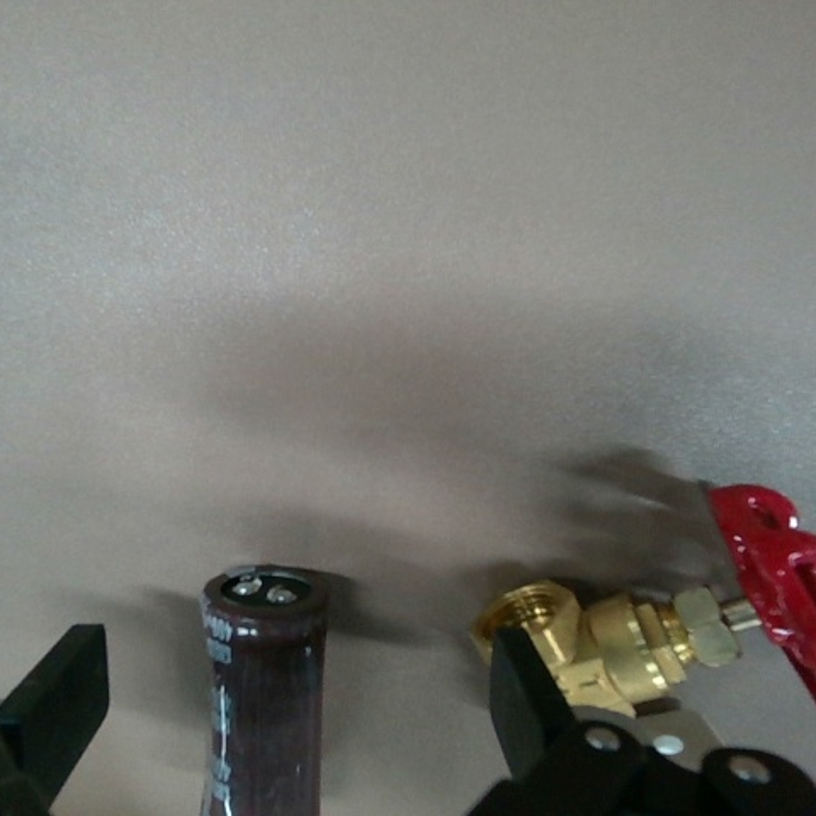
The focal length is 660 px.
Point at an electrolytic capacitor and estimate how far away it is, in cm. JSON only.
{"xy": [266, 679], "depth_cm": 13.8}
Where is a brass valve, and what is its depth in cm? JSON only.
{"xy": [607, 631], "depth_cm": 14.3}
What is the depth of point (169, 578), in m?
0.168
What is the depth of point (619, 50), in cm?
14.6
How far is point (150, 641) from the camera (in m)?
0.170
